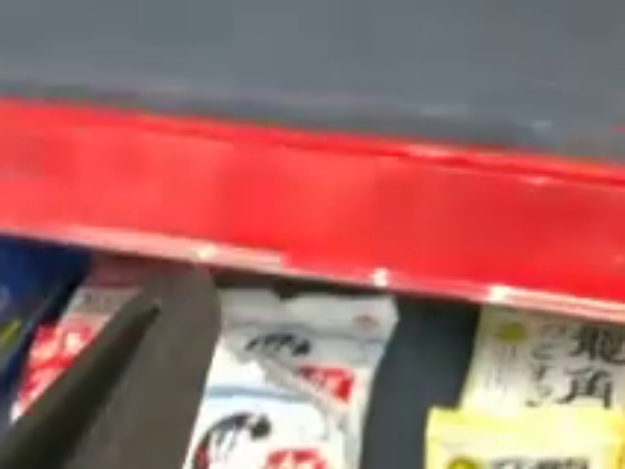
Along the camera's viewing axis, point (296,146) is 289 mm out.
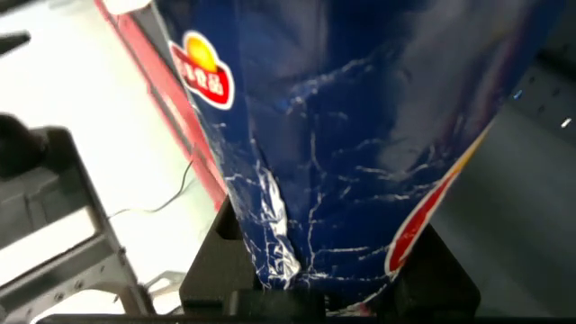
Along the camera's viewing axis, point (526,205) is 287 mm out.
